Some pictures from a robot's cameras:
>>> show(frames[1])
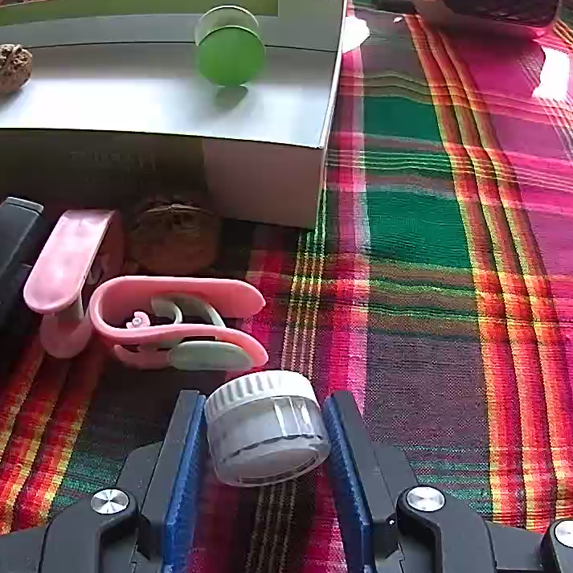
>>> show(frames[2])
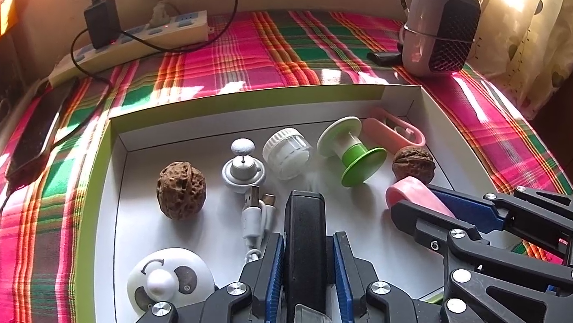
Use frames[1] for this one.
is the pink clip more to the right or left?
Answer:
Left.
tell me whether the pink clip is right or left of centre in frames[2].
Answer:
Right.
